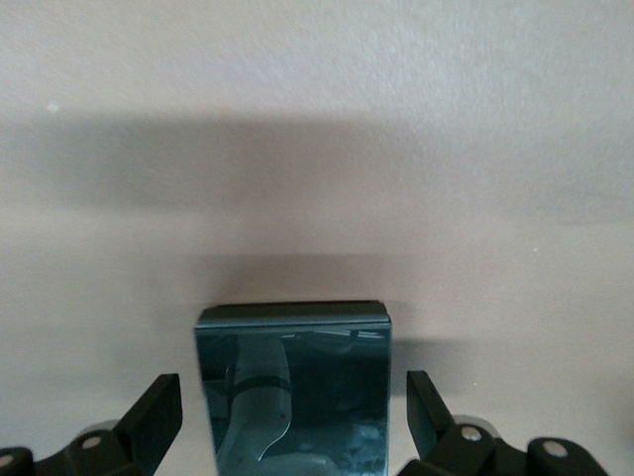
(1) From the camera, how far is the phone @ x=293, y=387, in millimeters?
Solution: 139 mm
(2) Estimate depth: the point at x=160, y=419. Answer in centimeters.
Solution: 13.0 cm
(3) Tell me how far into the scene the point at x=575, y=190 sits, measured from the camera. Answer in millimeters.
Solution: 136 mm
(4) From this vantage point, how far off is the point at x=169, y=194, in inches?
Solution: 5.4 in
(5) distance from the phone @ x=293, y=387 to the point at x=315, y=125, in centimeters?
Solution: 9.3 cm
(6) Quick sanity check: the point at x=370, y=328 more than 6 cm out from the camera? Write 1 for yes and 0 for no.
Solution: 1
